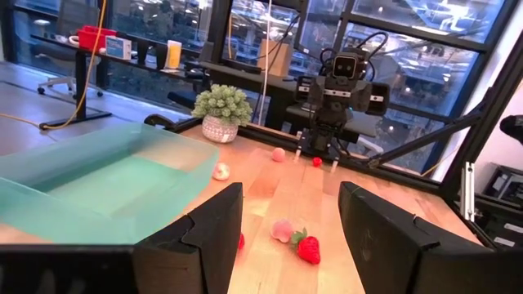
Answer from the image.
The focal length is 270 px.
**Please report the left/right offset of the translucent teal tub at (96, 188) from the gripper. Roughly is fine. Spell it out.**
two hundred sixty millimetres left

**In the approach direction, what's the distance between the fingertips and the translucent teal tub? Roughly is fine. Spell it out.**
two hundred fifty-one millimetres

